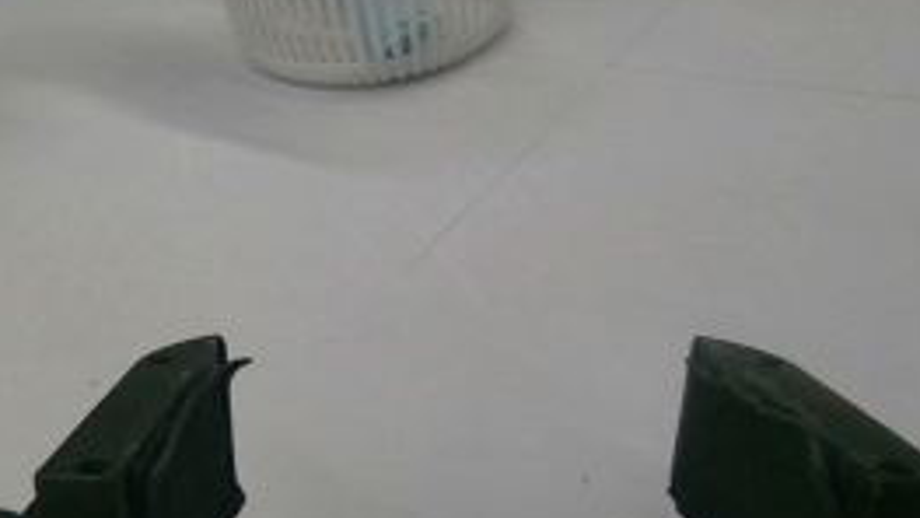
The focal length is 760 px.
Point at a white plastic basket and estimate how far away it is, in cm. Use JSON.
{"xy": [348, 15], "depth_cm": 27.7}
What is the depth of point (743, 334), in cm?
17.8
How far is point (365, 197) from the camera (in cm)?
24.7
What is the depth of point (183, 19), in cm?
40.3
